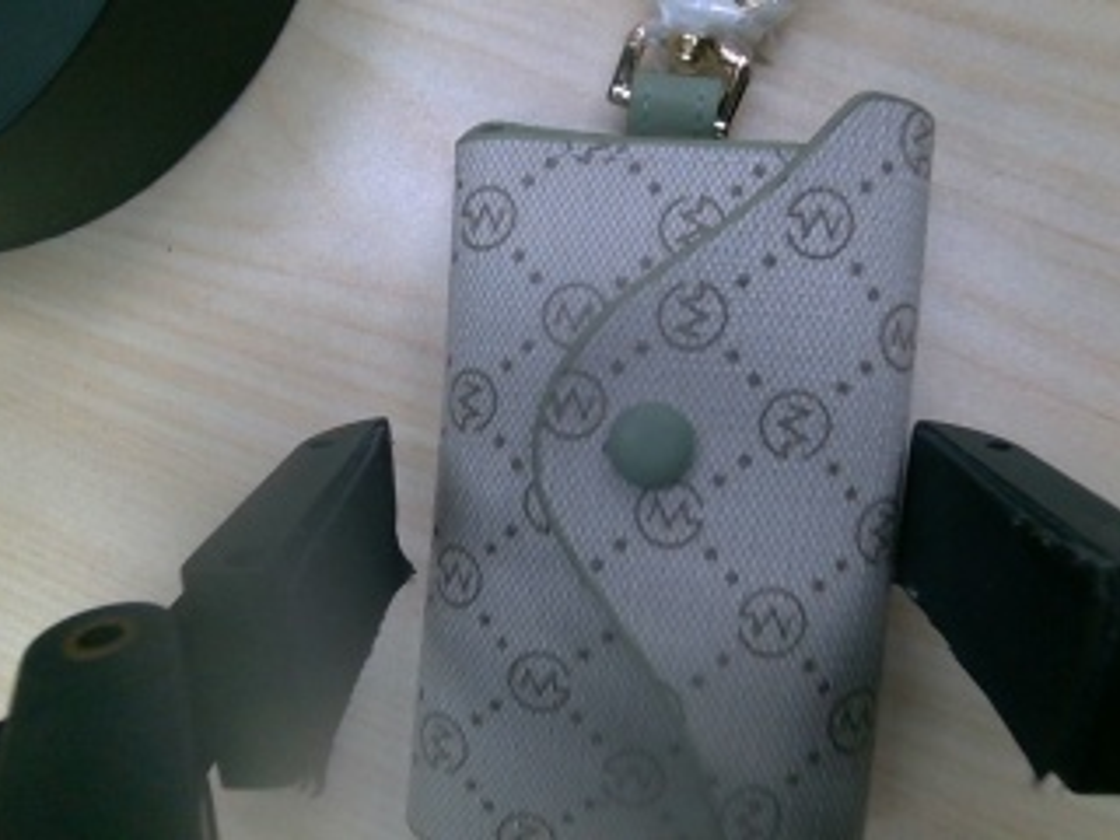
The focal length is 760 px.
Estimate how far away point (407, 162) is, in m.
0.122
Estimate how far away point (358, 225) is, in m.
0.124
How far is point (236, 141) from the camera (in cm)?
12.5
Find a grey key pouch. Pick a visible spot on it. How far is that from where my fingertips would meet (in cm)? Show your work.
Where the fingertips would meet: pixel (640, 463), depth: about 11.2 cm
Grey key pouch: pixel (680, 474), depth: about 9.3 cm
Forward = object depth - fingertip depth = 9.3 - 11.2 = -1.9 cm
Right of the fingertips: about 0.3 cm
Down from the fingertips: about 0.0 cm
Total distance = sqrt(forward^2 + right^2 + down^2) = sqrt((-1.9)^2 + 0.3^2 + 0.0^2) = 1.9 cm
